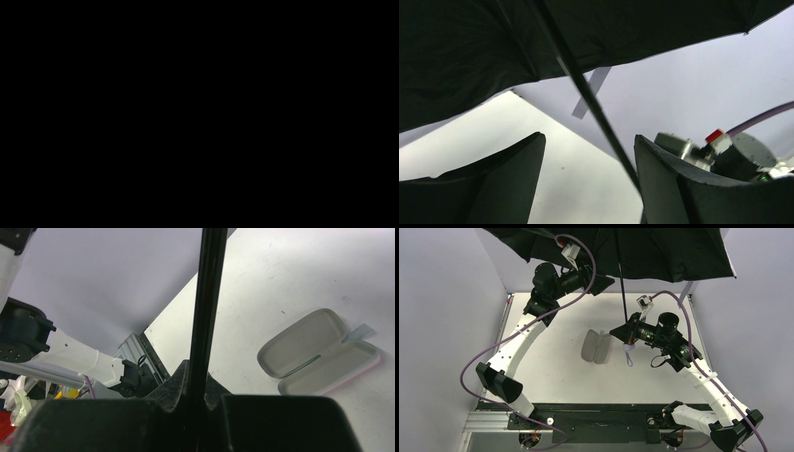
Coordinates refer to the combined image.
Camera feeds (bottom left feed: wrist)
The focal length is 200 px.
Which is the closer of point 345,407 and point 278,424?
point 278,424

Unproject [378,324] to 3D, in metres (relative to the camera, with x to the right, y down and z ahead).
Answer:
(0.350, -0.028, 0.384)

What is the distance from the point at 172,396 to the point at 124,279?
710 millimetres

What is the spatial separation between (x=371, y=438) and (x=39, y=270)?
84.9cm

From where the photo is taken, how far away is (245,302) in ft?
1.927

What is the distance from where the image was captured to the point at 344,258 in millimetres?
477

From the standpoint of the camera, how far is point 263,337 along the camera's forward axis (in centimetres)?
50.9

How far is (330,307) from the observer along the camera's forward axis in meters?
0.448

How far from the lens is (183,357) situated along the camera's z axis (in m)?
0.630

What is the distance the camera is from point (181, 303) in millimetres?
754

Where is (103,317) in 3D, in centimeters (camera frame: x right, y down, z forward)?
(-34.1, -8.4, 74.3)

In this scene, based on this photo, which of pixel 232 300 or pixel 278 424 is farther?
pixel 232 300

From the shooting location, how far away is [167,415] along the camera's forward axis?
4.4cm

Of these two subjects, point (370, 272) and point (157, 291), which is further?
point (157, 291)

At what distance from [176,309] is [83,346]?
380 mm

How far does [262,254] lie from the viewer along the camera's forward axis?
0.630m

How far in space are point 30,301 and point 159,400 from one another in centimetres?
72.6
